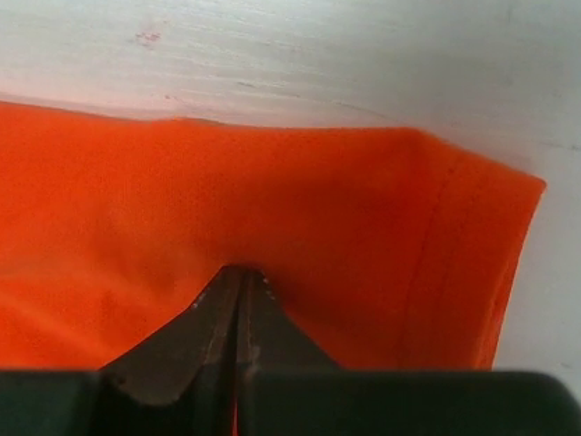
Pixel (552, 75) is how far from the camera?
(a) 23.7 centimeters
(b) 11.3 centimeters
(b) 11.3 centimeters
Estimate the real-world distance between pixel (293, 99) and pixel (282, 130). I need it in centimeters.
0.7 centimeters
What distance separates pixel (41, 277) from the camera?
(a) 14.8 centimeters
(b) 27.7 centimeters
(a) 14.8 centimeters
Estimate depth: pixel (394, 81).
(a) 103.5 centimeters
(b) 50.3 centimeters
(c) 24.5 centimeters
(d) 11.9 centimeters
(d) 11.9 centimeters
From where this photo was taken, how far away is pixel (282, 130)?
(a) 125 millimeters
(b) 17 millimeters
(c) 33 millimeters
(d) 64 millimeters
(a) 125 millimeters
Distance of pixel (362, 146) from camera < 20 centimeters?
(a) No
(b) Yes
(b) Yes
